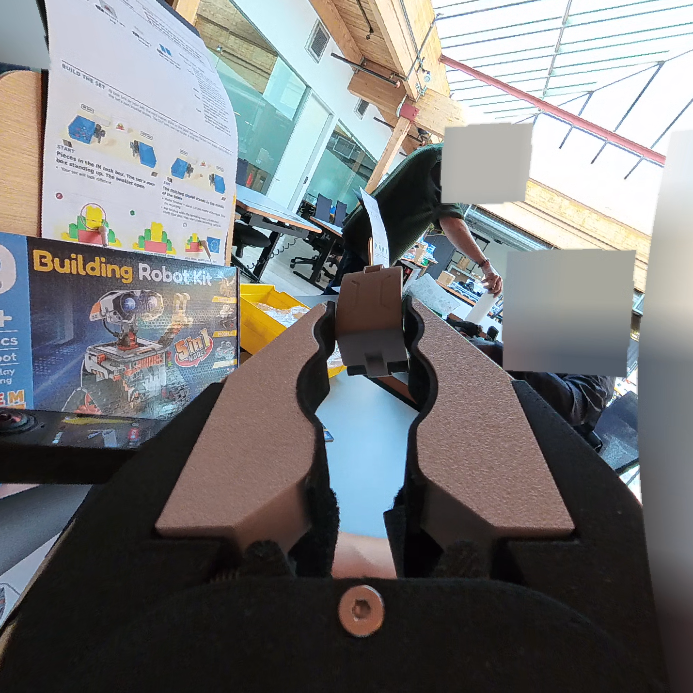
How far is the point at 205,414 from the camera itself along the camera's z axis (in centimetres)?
8.9

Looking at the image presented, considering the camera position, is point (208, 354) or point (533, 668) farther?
point (208, 354)

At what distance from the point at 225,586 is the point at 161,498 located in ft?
0.077

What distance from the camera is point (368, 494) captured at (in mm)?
624

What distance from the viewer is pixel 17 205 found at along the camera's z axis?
40.2 cm

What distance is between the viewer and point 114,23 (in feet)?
1.501

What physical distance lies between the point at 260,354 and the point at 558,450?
74 mm

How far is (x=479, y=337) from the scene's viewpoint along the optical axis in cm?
170.3

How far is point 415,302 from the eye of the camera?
0.126 metres

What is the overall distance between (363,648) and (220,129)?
0.695m

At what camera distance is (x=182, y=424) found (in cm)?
8.6

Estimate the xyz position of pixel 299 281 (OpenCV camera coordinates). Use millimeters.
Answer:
(-548, -805, 4866)

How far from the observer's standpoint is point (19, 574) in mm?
331

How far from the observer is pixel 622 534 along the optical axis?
60 mm

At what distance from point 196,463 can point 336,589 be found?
0.038 metres

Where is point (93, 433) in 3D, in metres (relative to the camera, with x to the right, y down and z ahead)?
(-0.144, 0.050, 0.238)

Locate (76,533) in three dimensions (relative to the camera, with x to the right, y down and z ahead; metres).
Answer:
(-0.043, 0.030, 0.067)

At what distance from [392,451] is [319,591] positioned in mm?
749
